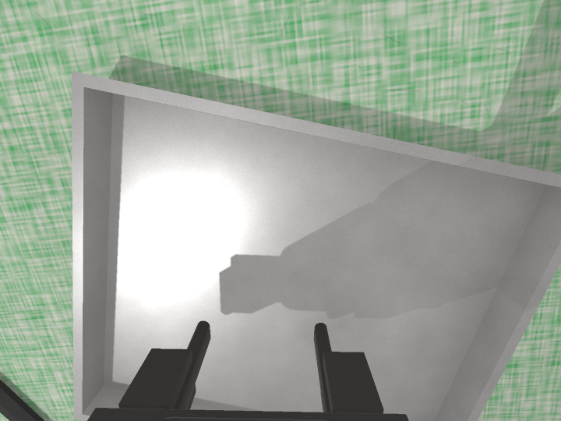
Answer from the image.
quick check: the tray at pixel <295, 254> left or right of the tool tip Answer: right
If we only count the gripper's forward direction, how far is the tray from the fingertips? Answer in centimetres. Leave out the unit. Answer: 1.4
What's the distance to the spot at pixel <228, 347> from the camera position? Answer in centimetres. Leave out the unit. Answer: 15.7
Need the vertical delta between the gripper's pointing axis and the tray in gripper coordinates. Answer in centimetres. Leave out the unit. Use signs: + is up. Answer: 3.4
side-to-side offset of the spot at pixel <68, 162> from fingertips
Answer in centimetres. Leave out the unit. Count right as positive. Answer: -9.4
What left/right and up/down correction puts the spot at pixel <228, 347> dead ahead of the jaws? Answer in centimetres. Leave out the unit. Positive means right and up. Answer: (-2.0, -2.3)
